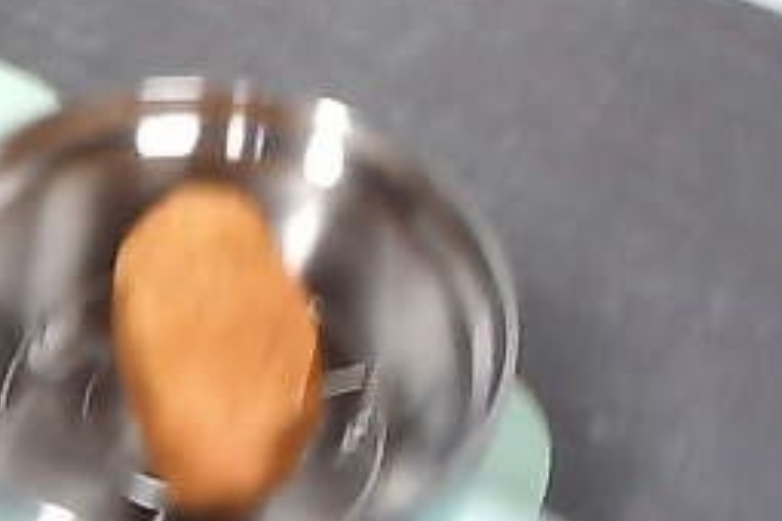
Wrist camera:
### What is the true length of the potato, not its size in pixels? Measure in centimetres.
8.9 cm

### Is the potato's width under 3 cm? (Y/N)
N

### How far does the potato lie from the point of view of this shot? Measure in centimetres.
33.7 cm

